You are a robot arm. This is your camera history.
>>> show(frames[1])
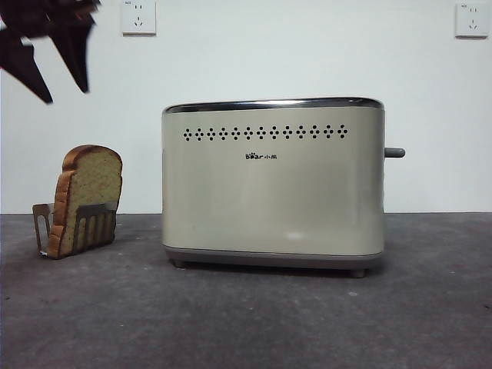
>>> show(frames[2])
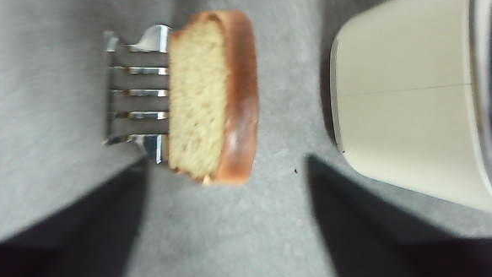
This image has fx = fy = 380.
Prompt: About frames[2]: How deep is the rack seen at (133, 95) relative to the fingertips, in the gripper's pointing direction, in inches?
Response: 7.5 in more.

